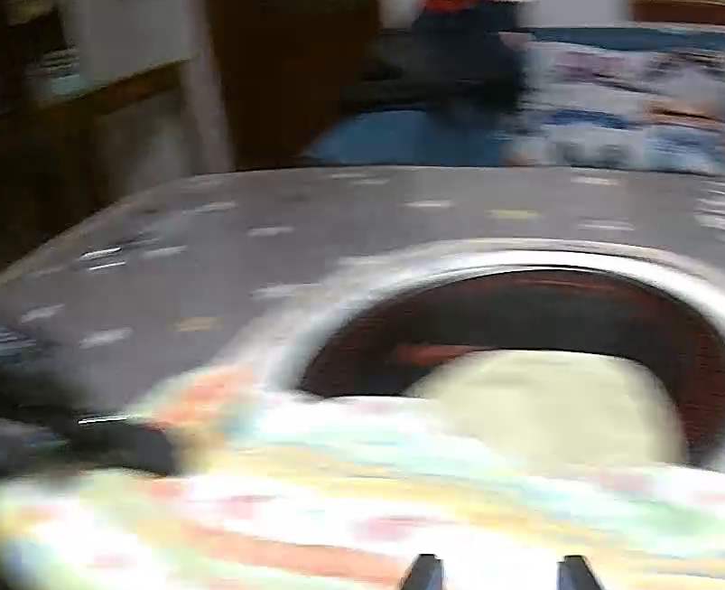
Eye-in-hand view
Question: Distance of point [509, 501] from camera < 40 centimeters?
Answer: Yes

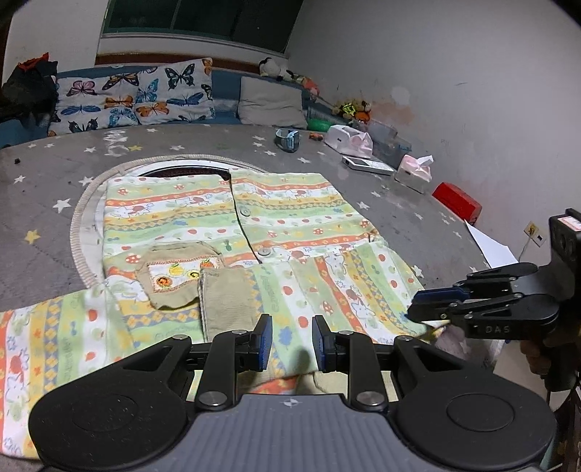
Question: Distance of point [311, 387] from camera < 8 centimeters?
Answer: No

